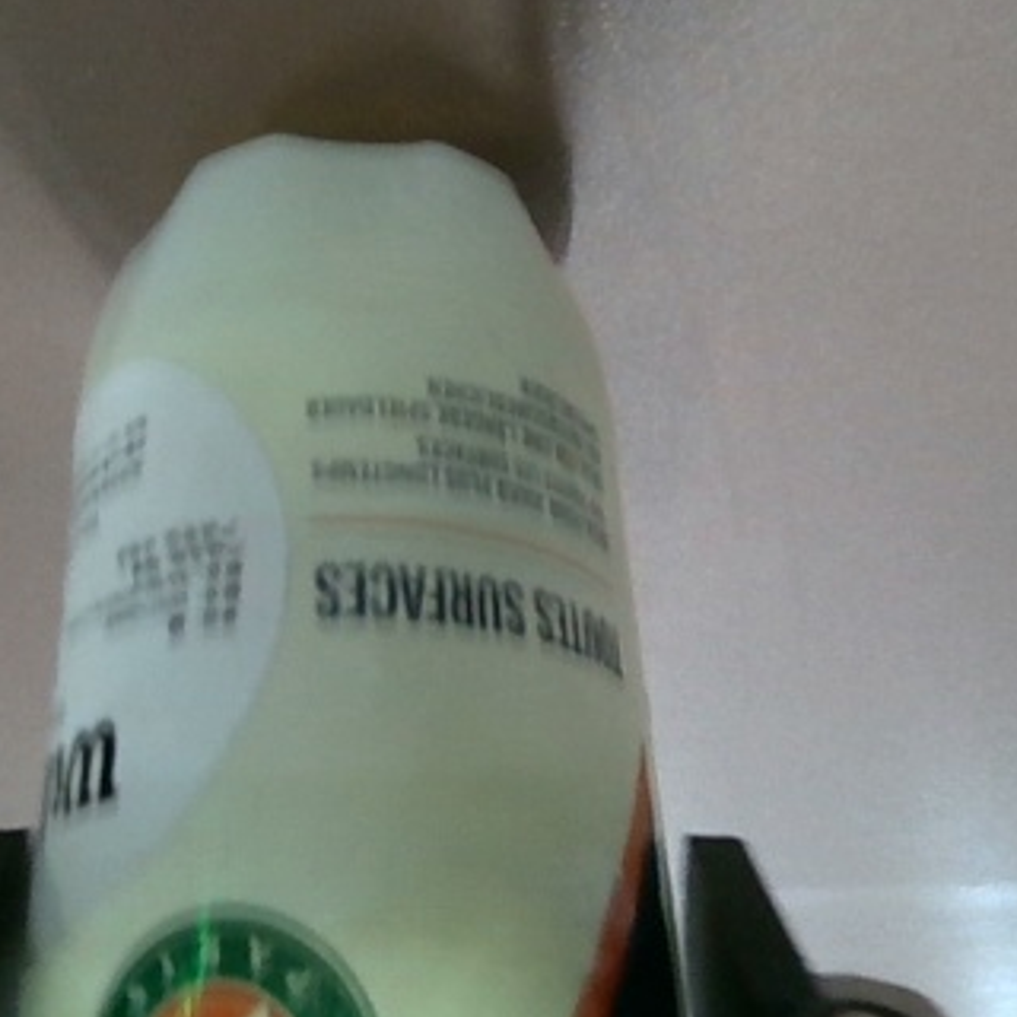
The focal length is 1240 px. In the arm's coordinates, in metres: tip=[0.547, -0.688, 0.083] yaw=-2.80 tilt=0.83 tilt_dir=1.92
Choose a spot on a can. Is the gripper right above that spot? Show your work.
Can: at (351, 627)
Going straight down, the gripper lands at: (362, 383)
Gap right in the picture ≈ 0.003 m
Gap up in the picture ≈ 0.060 m (measured parallel to the ground, though from here the point appears below the landing spot)
Picture right, in the arm's axes = (cos(yaw), sin(yaw)) = (cos(-2.80), sin(-2.80)) = (-0.942, -0.335)
Picture up, in the arm's axes = (-sin(yaw), cos(yaw)) = (0.335, -0.942)
Move = gap right × picture right + gap up × picture up = 0.003 × (-0.942, -0.335) + 0.060 × (0.335, -0.942) = (0.017, -0.058) m
New position = tip + move = (0.547, -0.688) + (0.017, -0.058) = (0.564, -0.746) m
Length of the move = √(0.017² + (-0.058)²) = 0.060 m
Lined up (within 0.02 m)? 0.060 ≥ 0.02, so no
